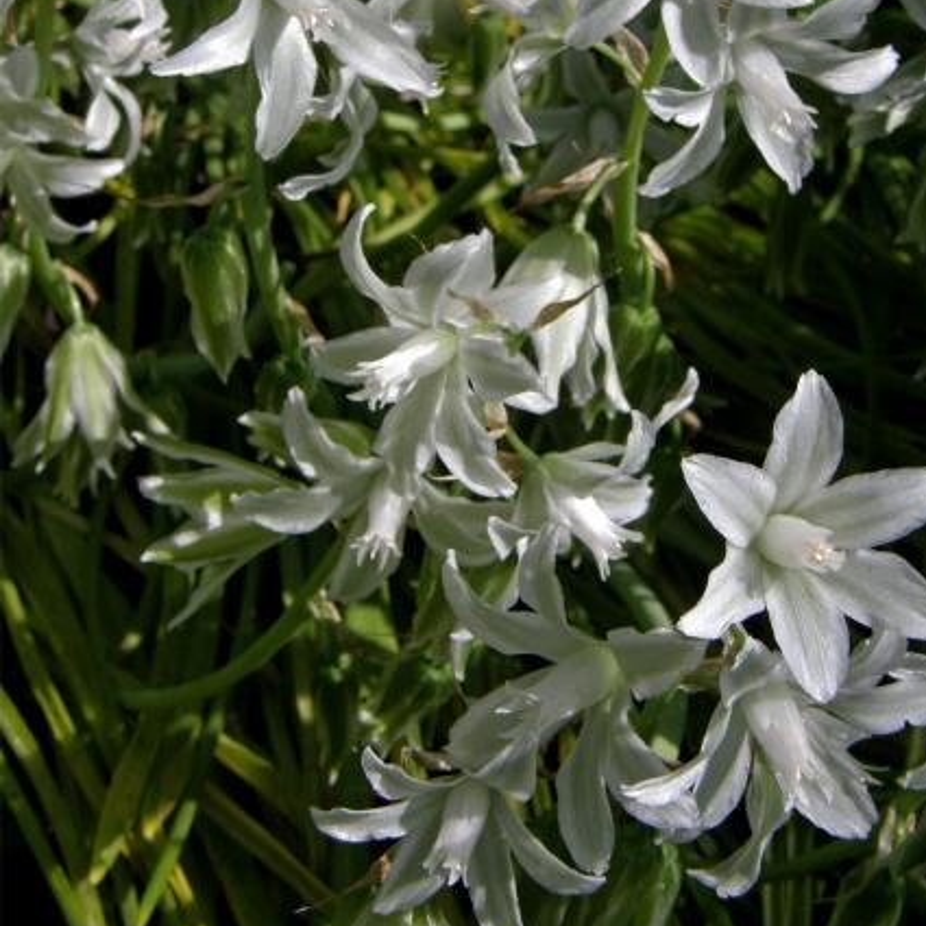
the white petal at pixel x=587, y=798 z-depth (inches)	18.8
line length the white petal at pixel x=587, y=798 to the star-shaped white flower at pixel x=815, y=541 (inches)	2.3
the star-shaped white flower at pixel x=815, y=541 z-depth (inches)	18.3
range to pixel x=874, y=580 (inches)	18.5
range to pixel x=415, y=369 (inches)	19.1
estimated depth of pixel x=916, y=624 (inches)	18.4
range to pixel x=436, y=650 (inches)	21.0
